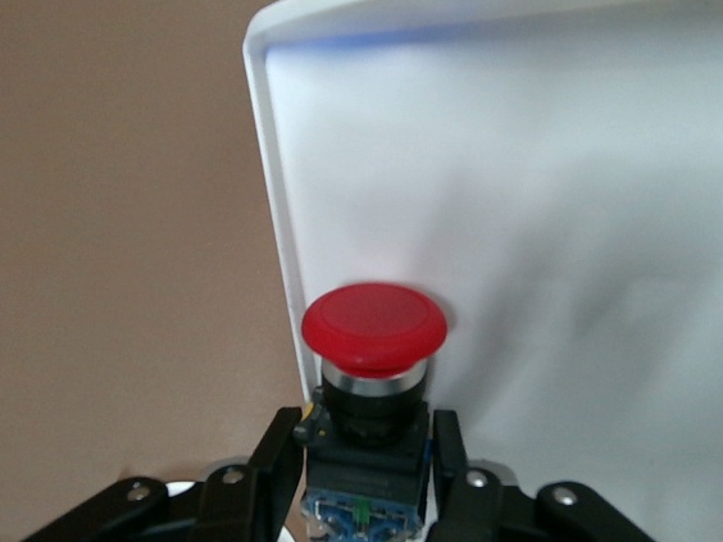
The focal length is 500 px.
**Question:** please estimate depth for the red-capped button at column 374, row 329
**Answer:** 12.7 centimetres

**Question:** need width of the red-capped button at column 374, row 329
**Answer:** 3.8 centimetres

